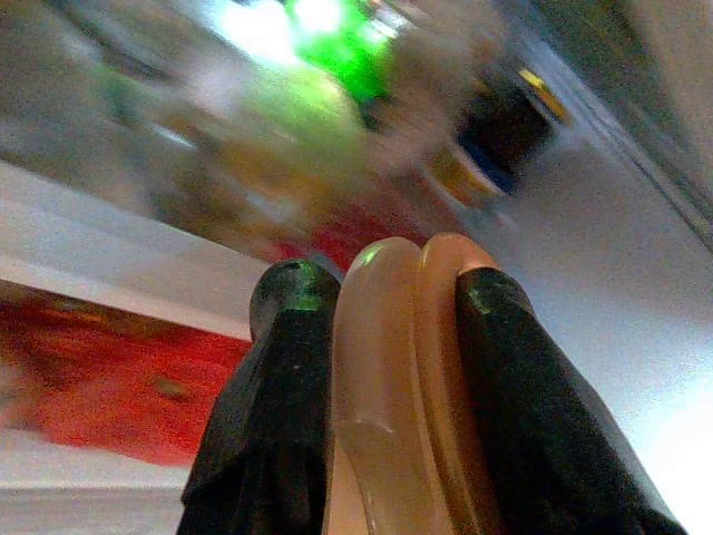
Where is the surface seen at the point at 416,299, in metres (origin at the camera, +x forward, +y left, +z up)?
(0.084, -0.010, -0.006)

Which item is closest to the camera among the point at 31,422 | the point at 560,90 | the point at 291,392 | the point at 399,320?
the point at 291,392

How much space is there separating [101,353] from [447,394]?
0.289 m

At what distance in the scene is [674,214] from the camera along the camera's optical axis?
14.26 inches

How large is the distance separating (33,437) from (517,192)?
45.3cm

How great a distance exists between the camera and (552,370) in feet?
0.204

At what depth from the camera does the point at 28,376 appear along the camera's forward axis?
0.273m

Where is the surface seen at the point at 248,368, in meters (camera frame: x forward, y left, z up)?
(0.064, 0.016, -0.015)

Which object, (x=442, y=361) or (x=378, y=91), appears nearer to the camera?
(x=442, y=361)

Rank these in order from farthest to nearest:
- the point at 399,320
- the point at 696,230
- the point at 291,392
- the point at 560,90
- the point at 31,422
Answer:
the point at 560,90 → the point at 696,230 → the point at 31,422 → the point at 399,320 → the point at 291,392

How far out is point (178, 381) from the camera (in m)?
0.297

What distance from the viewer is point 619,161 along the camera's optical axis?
409mm

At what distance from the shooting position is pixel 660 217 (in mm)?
369

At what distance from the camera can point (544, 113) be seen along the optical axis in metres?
0.415

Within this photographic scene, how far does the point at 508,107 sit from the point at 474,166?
6.3cm

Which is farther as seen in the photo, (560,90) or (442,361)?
(560,90)

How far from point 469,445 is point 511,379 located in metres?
0.013

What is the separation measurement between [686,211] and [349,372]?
1.266 feet

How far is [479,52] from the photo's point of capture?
37.6 centimetres

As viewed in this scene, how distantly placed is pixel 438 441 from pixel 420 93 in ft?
1.099

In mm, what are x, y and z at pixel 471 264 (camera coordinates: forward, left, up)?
(97, -24, 0)

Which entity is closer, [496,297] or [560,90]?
[496,297]

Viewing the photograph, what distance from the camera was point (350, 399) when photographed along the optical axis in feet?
0.233
